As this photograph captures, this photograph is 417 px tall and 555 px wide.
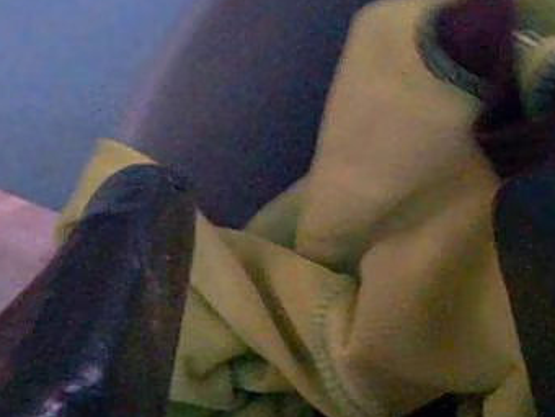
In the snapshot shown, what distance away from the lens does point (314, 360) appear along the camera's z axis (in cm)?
15.9

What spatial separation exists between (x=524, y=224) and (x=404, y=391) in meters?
0.061

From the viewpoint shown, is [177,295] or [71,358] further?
[177,295]

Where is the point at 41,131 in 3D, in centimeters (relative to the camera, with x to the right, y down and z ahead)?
(-12.3, -4.0, 34.7)

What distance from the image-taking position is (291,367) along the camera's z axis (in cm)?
16.1

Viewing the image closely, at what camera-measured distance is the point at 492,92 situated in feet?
0.427

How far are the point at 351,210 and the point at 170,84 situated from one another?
0.529ft

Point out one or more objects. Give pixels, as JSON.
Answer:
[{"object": "yellow-green garment", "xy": [413, 262]}]

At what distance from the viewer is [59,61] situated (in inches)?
12.82

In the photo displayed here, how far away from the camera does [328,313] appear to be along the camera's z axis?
157mm

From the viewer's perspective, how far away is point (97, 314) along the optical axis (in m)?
0.067

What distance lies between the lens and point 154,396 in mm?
80

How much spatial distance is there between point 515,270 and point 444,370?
41 mm

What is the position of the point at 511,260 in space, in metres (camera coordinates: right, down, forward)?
(0.036, 0.008, 0.099)

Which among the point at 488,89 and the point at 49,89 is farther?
the point at 49,89

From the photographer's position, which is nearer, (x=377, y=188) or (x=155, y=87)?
(x=377, y=188)

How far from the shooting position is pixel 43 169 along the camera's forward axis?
36.2 centimetres
